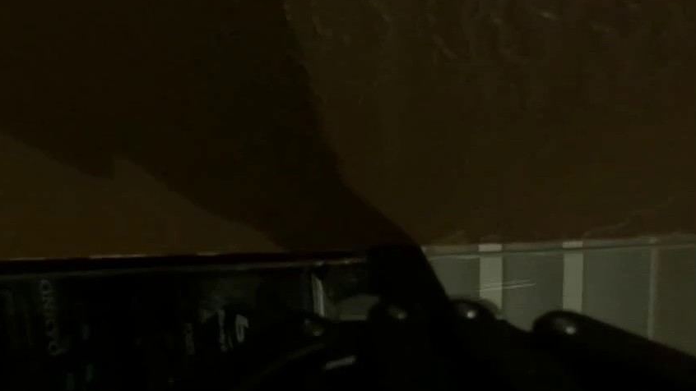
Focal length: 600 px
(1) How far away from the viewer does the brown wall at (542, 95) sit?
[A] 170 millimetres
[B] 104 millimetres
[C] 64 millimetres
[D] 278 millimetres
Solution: A
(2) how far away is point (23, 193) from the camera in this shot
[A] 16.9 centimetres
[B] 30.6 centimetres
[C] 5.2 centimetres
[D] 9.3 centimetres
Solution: A
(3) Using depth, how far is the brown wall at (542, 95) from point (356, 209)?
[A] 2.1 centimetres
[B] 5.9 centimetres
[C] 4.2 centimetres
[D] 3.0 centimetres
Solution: B
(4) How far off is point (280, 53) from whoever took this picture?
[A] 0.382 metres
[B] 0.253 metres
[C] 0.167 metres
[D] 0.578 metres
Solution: C
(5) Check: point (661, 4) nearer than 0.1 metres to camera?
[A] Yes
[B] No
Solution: B
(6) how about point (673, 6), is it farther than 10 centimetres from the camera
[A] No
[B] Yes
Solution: B
